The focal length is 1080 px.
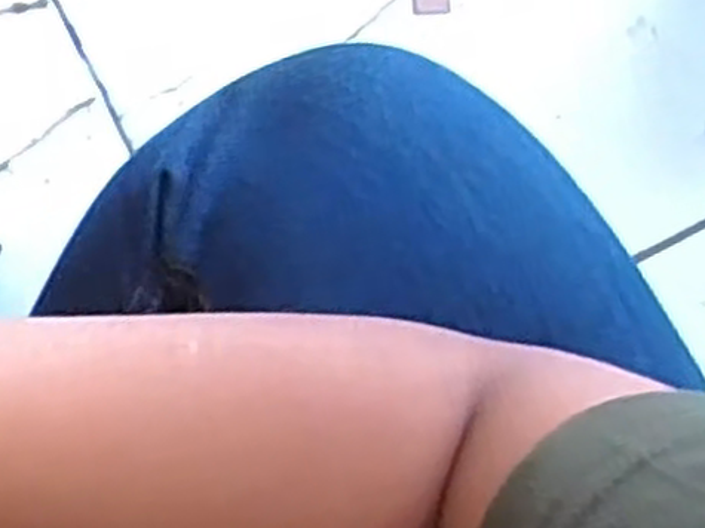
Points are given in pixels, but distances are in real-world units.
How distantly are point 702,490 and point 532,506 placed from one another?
3.5 cm

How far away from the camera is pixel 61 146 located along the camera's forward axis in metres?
0.518

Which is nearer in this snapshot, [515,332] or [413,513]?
[413,513]

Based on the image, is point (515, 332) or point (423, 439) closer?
point (423, 439)

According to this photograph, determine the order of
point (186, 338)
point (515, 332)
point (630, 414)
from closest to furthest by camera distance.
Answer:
1. point (630, 414)
2. point (186, 338)
3. point (515, 332)

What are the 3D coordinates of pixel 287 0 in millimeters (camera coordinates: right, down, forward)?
(-33, -134, 539)

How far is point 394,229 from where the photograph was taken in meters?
0.335

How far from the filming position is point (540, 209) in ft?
1.172

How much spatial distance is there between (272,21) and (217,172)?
0.223 metres

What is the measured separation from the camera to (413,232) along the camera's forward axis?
336 mm

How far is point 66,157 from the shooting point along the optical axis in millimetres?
517

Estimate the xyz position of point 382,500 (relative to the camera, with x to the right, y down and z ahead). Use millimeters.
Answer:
(6, 56, 270)

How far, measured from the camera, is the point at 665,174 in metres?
0.581

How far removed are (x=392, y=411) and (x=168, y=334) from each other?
0.060m

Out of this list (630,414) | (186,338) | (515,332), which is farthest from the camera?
(515,332)

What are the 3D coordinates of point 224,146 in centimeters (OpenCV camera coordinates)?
(-4.1, -3.8, 34.1)

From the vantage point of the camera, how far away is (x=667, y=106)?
57.5cm

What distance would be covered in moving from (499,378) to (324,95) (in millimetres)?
115

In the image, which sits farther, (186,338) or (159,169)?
(159,169)

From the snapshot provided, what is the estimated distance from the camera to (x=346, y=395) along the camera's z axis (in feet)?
0.892

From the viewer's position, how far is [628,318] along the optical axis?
1.192 ft

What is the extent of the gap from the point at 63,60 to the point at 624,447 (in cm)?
36.9

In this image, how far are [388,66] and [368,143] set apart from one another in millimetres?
33
